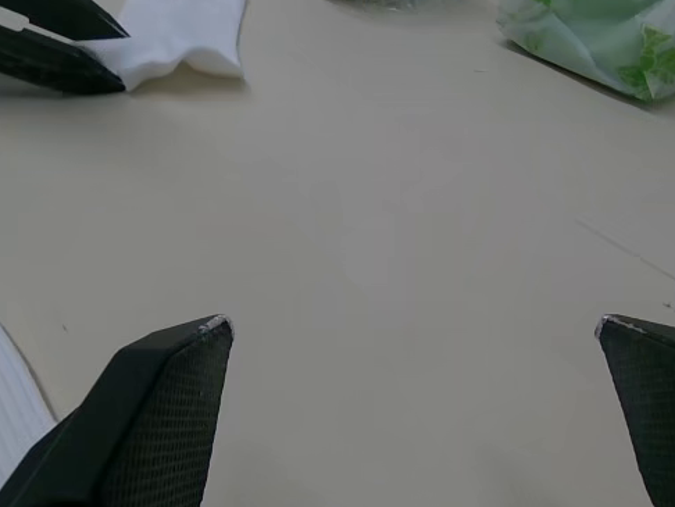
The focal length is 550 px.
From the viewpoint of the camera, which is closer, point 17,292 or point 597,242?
point 17,292

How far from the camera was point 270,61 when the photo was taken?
358 mm

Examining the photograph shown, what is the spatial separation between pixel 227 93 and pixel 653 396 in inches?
11.37

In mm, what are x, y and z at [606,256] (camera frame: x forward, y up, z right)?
(257, -1, 131)

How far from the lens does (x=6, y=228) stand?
218 millimetres

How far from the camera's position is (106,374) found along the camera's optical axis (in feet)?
0.23

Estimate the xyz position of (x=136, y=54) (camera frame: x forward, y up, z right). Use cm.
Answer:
(32.1, 11.3, -11.4)

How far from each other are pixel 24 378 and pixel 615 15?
43.8 cm

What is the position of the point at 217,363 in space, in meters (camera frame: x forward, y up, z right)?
(0.097, -0.019, -0.021)

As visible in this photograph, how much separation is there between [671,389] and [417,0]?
467 millimetres

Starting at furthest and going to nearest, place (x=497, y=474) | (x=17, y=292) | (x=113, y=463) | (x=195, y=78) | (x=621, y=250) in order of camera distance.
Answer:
(x=195, y=78), (x=621, y=250), (x=17, y=292), (x=497, y=474), (x=113, y=463)

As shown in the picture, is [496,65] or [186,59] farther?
[496,65]

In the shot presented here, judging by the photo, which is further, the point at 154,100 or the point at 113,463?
the point at 154,100

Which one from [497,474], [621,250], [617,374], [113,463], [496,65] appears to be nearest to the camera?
[113,463]

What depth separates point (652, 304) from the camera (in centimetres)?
23.4

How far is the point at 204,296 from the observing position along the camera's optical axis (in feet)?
0.67

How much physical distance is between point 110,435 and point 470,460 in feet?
0.39

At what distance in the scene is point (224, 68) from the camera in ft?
1.08

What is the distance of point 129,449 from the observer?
6.2 centimetres

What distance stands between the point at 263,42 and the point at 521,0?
0.686ft

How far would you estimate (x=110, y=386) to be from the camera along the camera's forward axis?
0.225 ft

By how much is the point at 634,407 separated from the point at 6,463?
0.512 feet

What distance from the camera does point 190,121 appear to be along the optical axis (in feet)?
0.96
